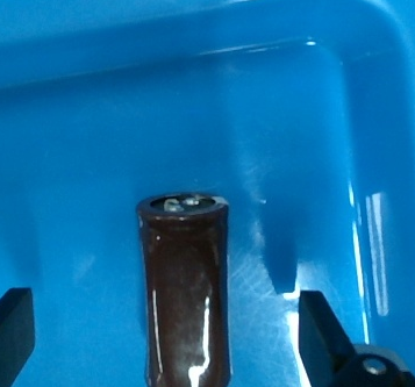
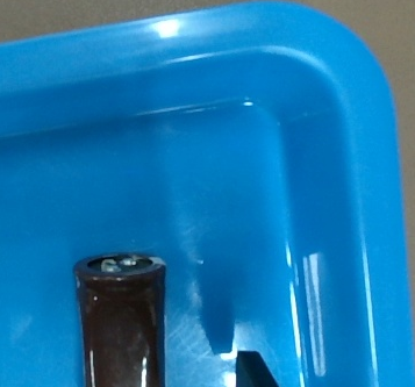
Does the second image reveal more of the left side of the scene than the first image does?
No.
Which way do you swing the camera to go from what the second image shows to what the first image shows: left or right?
Left.
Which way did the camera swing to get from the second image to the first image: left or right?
Left.
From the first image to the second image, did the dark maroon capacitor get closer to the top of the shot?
No.
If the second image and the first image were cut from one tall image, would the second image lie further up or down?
Up.
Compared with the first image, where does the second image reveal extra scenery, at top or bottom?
Top.
